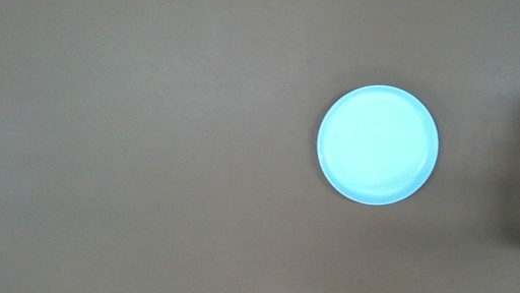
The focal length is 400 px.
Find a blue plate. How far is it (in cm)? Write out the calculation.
Position in the image: (379, 135)
Endpoints: (317, 145), (438, 145)
Span in the image = 438 - 317 = 121 px
Actual span ~ 18.7 cm
Depth = focal length * actual span / span in the image = 400 * 18.7 / 121 = 61.8 cm
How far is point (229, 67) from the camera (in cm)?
62.8
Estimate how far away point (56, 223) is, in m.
0.68
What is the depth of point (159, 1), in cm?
62.2
